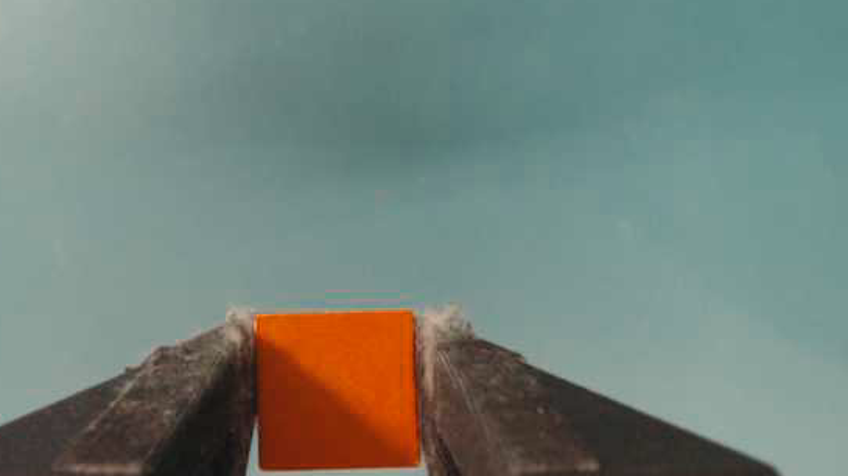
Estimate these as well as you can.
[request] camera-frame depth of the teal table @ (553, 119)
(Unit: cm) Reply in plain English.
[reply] The teal table @ (553, 119) lies at roughly 32.4 centimetres from the camera.
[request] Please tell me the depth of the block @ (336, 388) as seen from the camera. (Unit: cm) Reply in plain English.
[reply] Looking through the camera, the block @ (336, 388) is about 15.4 centimetres away.
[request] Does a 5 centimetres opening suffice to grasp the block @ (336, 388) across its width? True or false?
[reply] True
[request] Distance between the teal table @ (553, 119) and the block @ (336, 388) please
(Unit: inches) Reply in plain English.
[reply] In the real scene, the teal table @ (553, 119) and the block @ (336, 388) are separated by 7.8 inches, point to point.
